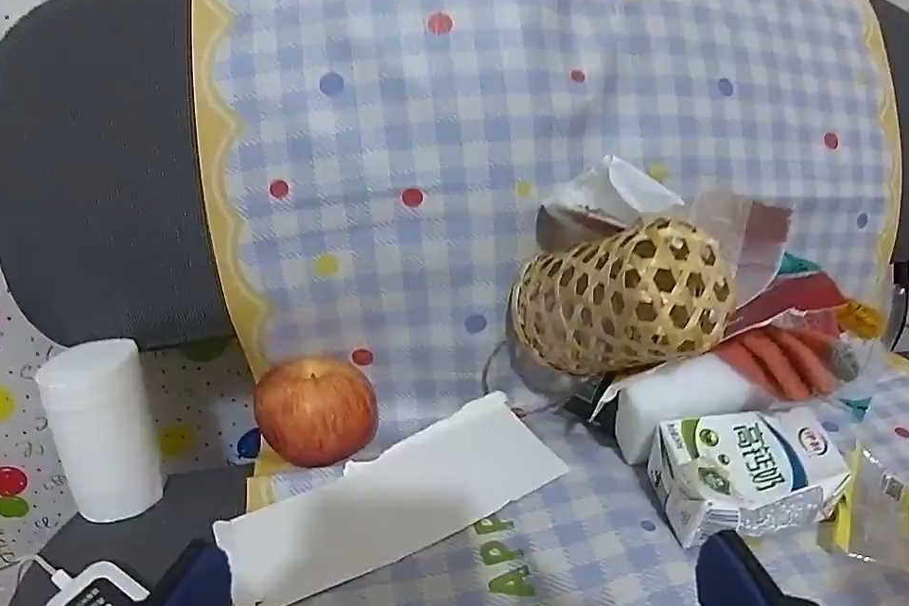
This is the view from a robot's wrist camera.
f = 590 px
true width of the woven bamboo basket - 7.1 cm.
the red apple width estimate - 8.1 cm.
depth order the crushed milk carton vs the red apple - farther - The red apple.
